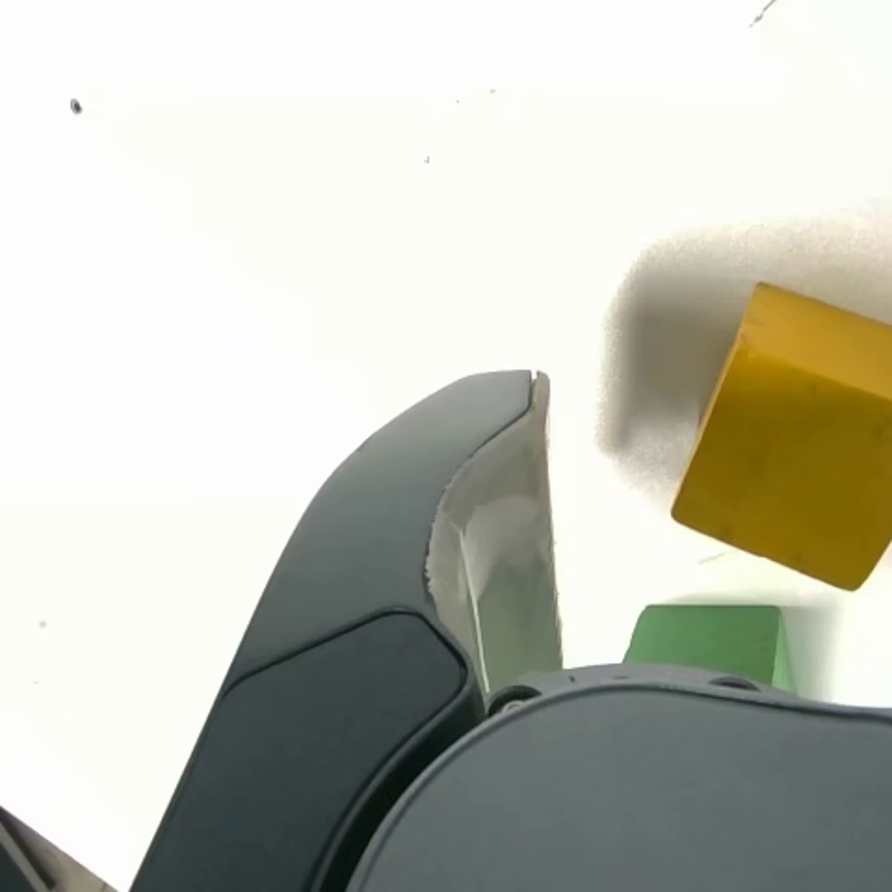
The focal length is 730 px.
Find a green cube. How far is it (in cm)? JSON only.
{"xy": [705, 640], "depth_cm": 19.6}
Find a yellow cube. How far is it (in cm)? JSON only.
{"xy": [816, 433], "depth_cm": 13.1}
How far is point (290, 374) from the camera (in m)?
0.218
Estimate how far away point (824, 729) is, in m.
0.056
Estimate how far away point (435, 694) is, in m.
0.066
